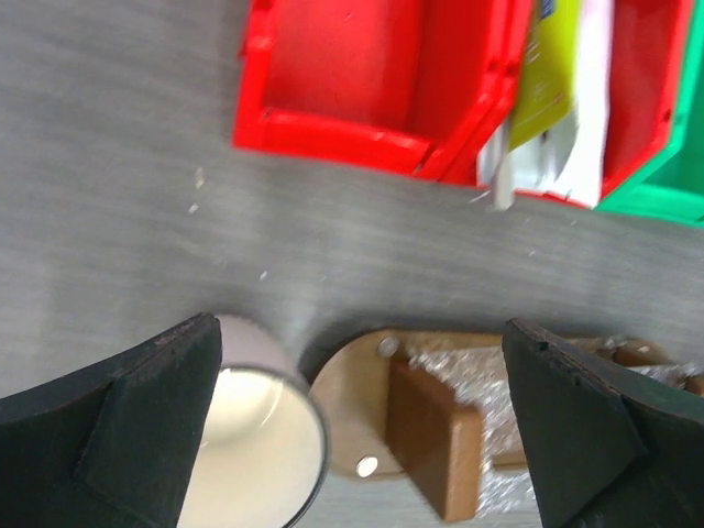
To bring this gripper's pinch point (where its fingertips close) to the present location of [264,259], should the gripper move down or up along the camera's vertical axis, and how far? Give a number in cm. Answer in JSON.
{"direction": "up", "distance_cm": 2.2}

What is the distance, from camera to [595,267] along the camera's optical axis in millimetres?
370

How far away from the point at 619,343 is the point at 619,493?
320 mm

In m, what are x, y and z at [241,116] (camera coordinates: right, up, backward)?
(-0.052, 0.070, -0.229)

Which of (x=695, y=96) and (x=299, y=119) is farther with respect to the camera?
(x=695, y=96)

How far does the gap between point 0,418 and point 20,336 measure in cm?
22.9

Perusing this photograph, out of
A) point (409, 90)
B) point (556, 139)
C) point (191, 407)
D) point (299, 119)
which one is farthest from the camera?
point (409, 90)

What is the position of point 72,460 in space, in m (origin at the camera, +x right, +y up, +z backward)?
(-0.044, -0.031, -0.076)

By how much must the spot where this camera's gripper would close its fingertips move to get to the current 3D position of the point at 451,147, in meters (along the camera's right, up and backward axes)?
(0.052, 0.082, -0.109)

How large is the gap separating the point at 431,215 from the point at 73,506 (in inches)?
10.72

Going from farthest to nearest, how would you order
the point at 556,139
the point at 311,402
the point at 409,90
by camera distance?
the point at 409,90, the point at 556,139, the point at 311,402

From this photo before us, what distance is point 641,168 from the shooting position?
0.947ft

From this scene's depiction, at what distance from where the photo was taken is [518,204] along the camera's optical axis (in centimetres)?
34.0

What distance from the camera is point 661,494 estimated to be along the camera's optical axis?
0.067 metres

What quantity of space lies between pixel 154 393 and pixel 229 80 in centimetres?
21.2

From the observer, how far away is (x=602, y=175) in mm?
303

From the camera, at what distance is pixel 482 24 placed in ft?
0.759

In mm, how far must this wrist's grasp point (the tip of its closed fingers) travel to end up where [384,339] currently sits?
146

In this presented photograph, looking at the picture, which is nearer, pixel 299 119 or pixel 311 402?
pixel 311 402

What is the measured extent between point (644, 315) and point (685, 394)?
14.47 inches

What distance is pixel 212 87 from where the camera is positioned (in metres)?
0.267

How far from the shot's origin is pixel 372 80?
0.291 metres

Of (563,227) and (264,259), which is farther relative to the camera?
(563,227)

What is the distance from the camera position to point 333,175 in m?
0.295

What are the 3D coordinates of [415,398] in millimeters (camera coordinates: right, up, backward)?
(36, -76, -266)

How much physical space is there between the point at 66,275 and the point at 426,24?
0.830ft

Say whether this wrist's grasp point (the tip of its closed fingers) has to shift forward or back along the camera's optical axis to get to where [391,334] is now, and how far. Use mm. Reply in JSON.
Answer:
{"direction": "forward", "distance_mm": 144}
